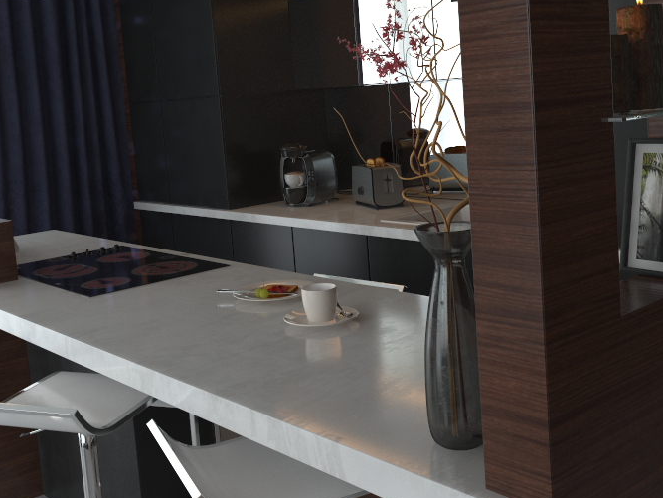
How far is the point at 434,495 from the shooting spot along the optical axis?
127 centimetres

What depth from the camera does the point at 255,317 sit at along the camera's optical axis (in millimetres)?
2233

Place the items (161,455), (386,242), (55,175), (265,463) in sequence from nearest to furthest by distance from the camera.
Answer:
1. (265,463)
2. (161,455)
3. (386,242)
4. (55,175)

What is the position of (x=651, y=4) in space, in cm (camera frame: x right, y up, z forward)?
(46, 35, 124)

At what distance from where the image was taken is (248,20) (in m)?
4.31

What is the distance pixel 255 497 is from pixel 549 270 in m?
0.72

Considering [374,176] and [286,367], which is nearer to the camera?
[286,367]

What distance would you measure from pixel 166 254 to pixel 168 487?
0.93 m

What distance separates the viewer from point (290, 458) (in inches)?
66.1

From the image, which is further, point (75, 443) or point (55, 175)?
point (55, 175)

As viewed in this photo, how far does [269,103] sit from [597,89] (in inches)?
134

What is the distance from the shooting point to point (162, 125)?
15.4 ft

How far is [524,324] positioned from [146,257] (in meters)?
2.24

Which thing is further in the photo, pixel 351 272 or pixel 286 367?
pixel 351 272

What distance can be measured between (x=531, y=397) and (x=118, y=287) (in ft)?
5.90

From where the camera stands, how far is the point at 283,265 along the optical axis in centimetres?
408

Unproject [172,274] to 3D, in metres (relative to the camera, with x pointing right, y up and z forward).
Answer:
(-0.51, -0.08, 2.83)

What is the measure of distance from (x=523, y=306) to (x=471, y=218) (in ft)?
0.44

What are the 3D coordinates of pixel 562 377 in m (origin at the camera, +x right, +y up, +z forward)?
(0.29, -0.16, 1.14)

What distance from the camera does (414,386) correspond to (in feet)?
5.43

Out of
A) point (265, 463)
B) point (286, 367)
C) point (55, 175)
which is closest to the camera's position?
point (265, 463)

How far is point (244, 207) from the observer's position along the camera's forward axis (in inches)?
173

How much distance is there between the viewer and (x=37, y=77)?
15.1 feet
